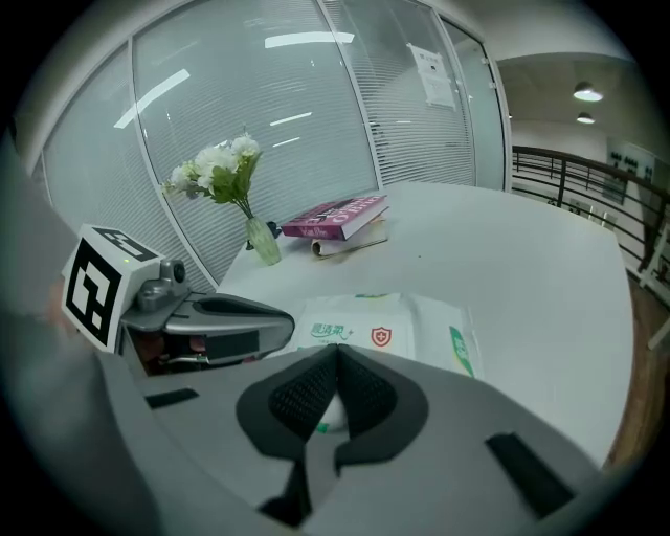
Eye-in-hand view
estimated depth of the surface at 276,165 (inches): 25.5
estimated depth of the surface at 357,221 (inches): 10.7
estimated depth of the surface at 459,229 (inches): 11.0
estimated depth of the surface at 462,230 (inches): 10.8
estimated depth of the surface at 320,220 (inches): 12.5
